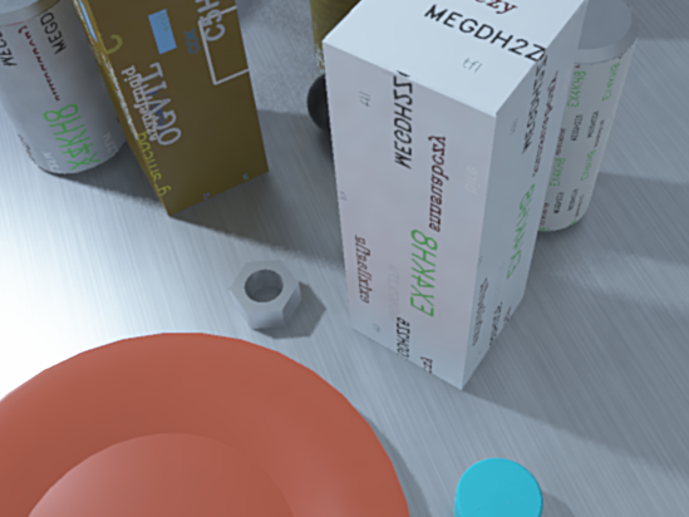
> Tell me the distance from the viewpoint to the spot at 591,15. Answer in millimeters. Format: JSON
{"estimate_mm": 392}
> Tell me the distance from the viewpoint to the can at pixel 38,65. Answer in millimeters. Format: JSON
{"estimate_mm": 460}
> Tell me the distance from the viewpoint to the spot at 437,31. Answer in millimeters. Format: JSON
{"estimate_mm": 296}
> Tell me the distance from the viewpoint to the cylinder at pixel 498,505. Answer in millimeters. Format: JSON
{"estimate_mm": 383}
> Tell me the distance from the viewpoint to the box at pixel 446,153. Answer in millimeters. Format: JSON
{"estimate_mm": 303}
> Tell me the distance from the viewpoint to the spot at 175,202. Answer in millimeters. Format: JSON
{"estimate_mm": 504}
